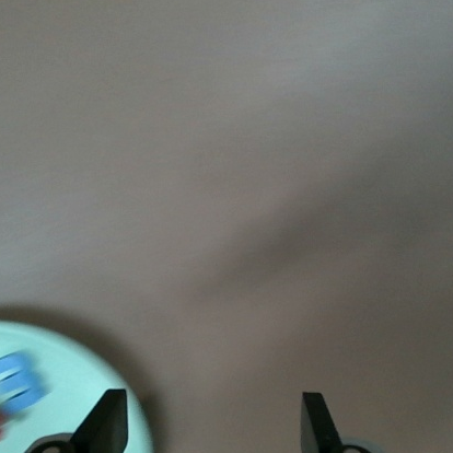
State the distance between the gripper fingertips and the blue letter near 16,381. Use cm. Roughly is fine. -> About 18 centimeters
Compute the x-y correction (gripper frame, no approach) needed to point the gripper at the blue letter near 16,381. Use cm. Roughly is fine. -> Left 14 centimeters, then down 3 centimeters
